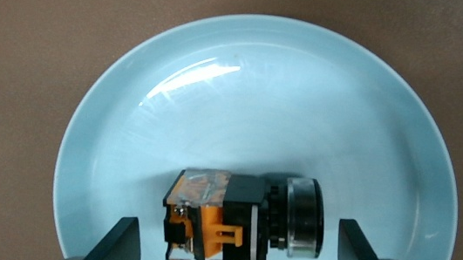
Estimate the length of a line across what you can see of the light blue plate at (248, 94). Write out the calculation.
Real span: about 17.5 cm
Edges: (57, 164), (450, 164)
Span in the image = 450 - 57 = 393 px
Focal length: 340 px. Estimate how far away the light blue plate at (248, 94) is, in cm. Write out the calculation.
Depth = focal length * real span / span in the image = 340 * 17.5 / 393 = 15.1 cm
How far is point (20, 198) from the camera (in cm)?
18.2
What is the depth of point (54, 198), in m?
0.157
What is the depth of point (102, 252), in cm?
11.9
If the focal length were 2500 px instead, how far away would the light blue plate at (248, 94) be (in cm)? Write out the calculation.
Depth = focal length * real span / span in the image = 2500 * 17.5 / 393 = 111.3 cm
